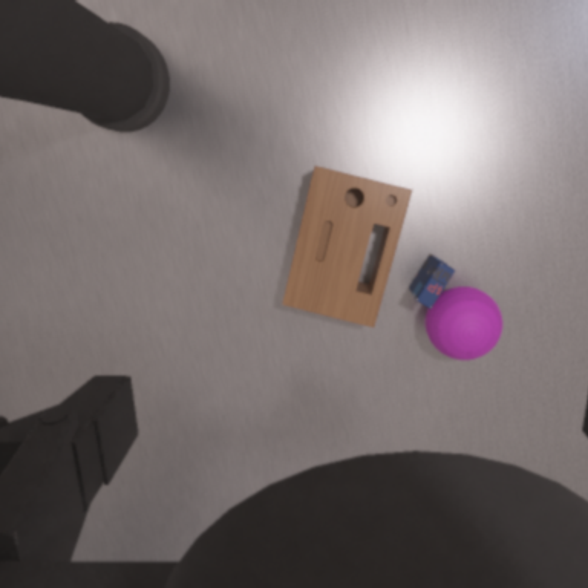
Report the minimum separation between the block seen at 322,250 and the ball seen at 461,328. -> 44 millimeters.
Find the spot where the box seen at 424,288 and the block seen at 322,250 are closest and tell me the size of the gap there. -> 27 millimeters.
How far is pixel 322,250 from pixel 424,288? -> 93 millimeters.
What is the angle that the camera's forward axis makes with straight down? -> 14 deg.
